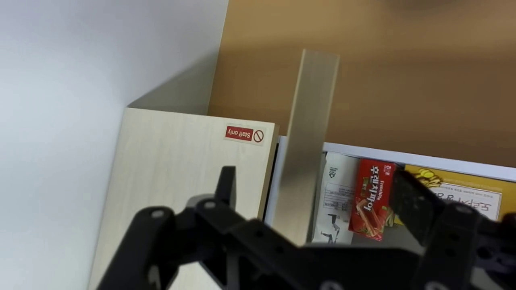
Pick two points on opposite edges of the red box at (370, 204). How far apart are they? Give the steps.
Physical size ~ 12.8 cm
Endpoints: (365, 236), (378, 160)
Size in the image = sqrt((378 - 365)**2 + (236 - 160)**2) = 77 px
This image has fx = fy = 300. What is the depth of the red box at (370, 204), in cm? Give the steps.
Depth = focal length * physical size / size in the image = 300 * 12.8 / 77 = 49.9 cm
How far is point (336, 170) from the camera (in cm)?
54.4
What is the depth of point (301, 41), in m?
0.909
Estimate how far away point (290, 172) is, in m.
0.147
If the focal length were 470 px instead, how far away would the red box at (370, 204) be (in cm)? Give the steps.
Depth = focal length * physical size / size in the image = 470 * 12.8 / 77 = 78.1 cm
